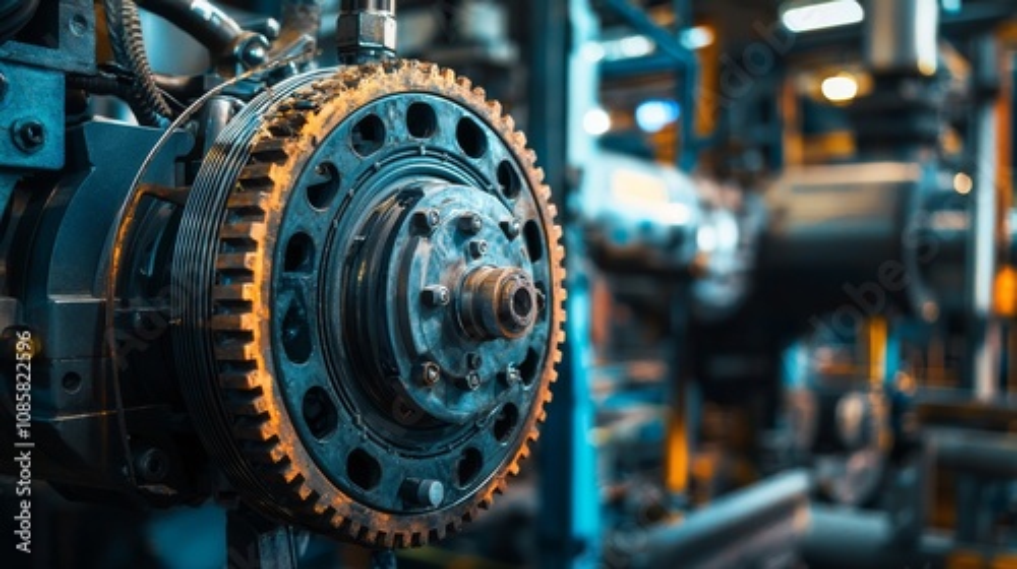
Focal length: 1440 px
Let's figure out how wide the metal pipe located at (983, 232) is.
0.08 meters

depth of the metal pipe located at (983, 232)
4.25 meters

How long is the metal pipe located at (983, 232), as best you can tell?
1.10 meters

